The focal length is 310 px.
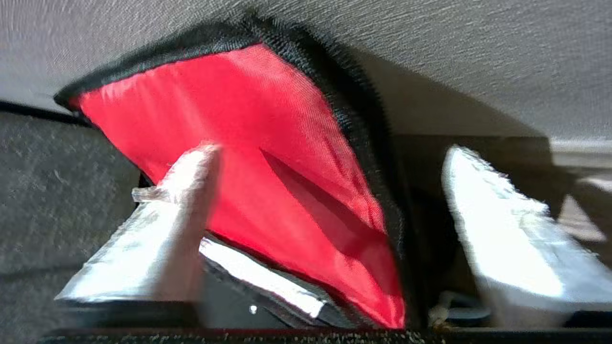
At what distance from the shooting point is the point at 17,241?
0.49 m

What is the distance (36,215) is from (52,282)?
125mm

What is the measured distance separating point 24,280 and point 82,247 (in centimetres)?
9.0

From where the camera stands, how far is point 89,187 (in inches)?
21.81

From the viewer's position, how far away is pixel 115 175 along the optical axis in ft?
1.91

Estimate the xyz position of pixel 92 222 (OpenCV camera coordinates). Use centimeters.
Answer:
(-39.6, 9.0, 56.1)

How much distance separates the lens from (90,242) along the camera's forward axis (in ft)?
1.84

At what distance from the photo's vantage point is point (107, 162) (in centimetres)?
57.2

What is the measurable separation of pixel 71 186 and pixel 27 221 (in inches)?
3.13

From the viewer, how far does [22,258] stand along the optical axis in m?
0.50

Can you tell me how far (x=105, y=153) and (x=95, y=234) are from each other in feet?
0.50

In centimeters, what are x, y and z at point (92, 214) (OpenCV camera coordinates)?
(-39.5, 7.5, 55.9)

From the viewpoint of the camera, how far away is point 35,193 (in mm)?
500

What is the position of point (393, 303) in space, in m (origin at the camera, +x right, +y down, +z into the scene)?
(0.044, 0.067, 0.157)

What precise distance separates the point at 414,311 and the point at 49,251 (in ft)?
2.02

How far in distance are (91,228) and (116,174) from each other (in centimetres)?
10.7

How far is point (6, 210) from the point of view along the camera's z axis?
0.48 meters

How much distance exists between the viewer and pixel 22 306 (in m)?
0.52
